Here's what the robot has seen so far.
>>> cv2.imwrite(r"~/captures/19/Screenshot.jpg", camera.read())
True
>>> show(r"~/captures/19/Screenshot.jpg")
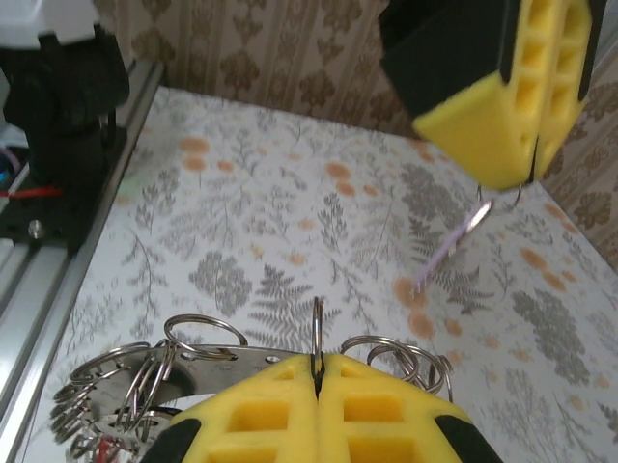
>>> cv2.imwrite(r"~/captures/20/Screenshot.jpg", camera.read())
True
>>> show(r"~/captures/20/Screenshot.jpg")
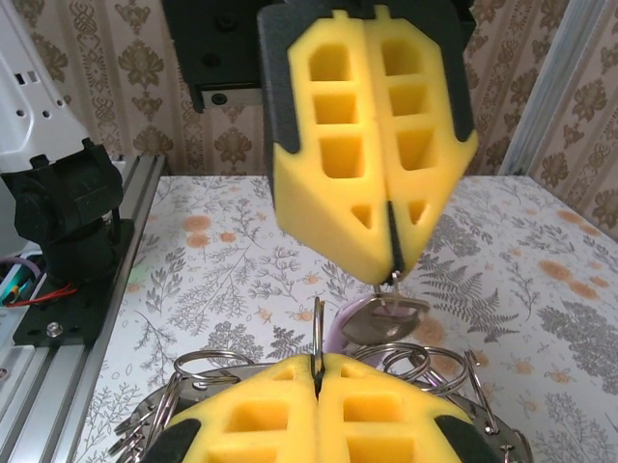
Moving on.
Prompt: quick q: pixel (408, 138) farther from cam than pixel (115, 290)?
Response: No

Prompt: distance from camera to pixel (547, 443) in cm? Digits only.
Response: 31.4

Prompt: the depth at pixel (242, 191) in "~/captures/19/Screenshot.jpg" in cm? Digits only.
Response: 45.9

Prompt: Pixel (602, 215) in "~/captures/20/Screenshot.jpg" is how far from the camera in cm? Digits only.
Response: 65.3

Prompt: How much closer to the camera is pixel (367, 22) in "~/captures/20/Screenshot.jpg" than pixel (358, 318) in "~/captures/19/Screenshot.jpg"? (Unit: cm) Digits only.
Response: 28.1

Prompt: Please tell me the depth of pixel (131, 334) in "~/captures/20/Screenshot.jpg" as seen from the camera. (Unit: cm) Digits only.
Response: 36.6

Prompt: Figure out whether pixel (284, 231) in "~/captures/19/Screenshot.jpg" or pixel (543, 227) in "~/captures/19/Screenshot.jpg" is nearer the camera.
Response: pixel (284, 231) in "~/captures/19/Screenshot.jpg"

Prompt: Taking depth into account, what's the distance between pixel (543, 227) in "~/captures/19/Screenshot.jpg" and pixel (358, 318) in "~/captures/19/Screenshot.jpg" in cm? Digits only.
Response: 41.5

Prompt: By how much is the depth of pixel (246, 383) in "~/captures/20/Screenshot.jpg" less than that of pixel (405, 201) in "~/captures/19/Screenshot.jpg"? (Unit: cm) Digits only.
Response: 46.9

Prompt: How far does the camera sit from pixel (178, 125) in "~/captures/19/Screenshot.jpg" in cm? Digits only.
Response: 51.8

